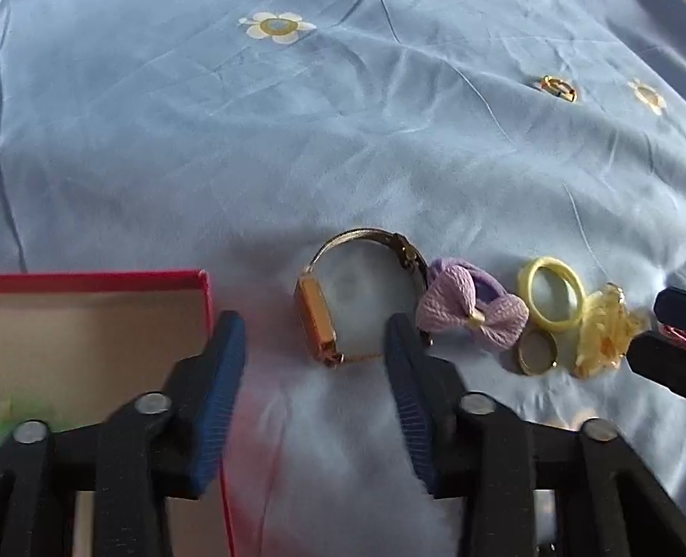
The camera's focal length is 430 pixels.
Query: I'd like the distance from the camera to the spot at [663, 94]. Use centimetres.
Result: about 30.4 cm
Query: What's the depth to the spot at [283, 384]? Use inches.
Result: about 6.6 in
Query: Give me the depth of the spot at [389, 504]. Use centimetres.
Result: about 15.1 cm
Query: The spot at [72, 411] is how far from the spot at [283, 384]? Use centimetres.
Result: about 9.0 cm
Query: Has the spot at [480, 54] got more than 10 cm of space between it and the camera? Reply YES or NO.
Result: YES
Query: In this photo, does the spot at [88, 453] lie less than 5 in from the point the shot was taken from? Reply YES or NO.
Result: YES
